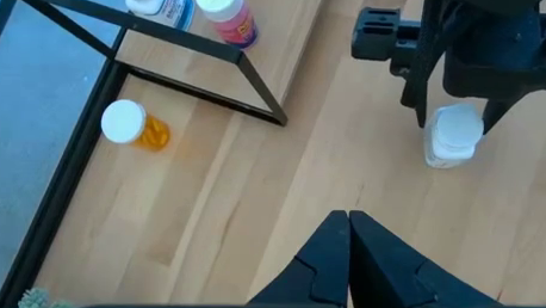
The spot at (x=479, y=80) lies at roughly twenty-three centimetres from the camera.
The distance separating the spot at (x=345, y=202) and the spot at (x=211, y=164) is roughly sixteen centimetres.
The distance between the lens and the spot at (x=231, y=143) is forty-five centimetres.
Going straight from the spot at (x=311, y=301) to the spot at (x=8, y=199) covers one hundred sixty-two centimetres.
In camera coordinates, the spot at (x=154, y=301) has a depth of forty-three centimetres.
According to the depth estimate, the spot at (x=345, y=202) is forty-one centimetres from the camera.
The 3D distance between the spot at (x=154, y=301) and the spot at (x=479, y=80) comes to thirty-nine centimetres.
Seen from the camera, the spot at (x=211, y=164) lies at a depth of forty-five centimetres.
